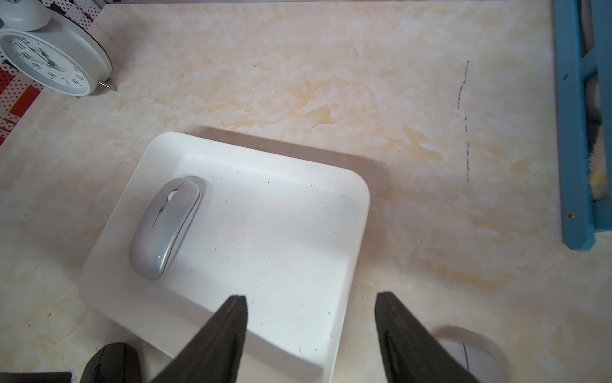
Suppose the picture is drawn on a screen starting at its bottom row. Which shows up first, the white alarm clock or the mouse?
The mouse.
To wedge a folded napkin into the gap between the white alarm clock and the mouse, which side of the white alarm clock should it go against, from the camera's view: left or right?
Right.
Which of the two gets the smaller horizontal pixel coordinate, the white alarm clock or the mouse?
The white alarm clock.
